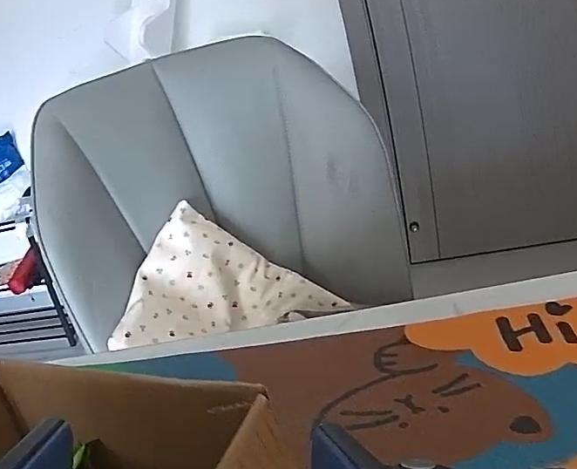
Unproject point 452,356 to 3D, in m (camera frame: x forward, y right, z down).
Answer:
(0.390, 0.103, 0.073)

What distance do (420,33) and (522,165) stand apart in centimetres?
48.3

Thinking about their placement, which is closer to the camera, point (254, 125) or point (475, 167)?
point (254, 125)

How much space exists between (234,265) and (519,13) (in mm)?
1268

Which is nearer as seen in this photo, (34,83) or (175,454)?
(175,454)

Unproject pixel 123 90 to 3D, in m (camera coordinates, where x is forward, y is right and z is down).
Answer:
(0.820, -0.212, -0.191)

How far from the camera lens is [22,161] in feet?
6.217

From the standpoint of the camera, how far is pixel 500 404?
13.34 inches

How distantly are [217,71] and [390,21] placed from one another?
968 millimetres

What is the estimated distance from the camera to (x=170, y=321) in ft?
2.422

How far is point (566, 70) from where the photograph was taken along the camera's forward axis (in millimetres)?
1689

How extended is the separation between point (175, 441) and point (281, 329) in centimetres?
20.8

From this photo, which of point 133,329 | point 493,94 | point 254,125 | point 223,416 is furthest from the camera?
point 493,94

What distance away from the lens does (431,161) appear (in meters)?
1.831

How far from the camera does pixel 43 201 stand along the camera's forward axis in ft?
2.307

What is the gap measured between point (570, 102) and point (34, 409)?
5.846 feet

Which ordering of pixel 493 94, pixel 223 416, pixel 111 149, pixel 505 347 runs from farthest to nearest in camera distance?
pixel 493 94 > pixel 111 149 > pixel 505 347 > pixel 223 416

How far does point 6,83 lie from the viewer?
1802mm

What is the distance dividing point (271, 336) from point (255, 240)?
419mm

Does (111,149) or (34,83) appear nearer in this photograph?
(111,149)

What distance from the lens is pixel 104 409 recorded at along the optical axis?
26.5 centimetres

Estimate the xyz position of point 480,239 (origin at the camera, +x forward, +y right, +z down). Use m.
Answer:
(1.920, 0.585, 0.009)

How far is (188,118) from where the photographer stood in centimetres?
83.9
